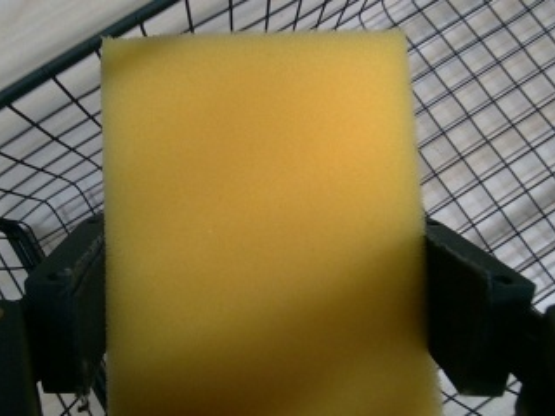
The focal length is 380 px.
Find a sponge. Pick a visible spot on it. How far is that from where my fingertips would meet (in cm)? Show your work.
Where the fingertips would meet: pixel (255, 233), depth ≈ 11.4 cm
Sponge: pixel (259, 226), depth ≈ 7.7 cm
Ahead = object depth − fingertip depth = 7.7 − 11.4 = -3.7 cm
Right of the fingertips ≈ -0.2 cm
Down from the fingertips ≈ -0.4 cm
Straight-line distance = √(ahead² + right² + down²) = √((-3.7)² + (-0.2)² + (-0.4)²) = 3.7 cm
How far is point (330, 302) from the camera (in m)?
0.077
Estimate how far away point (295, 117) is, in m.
0.078
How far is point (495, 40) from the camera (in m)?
0.166
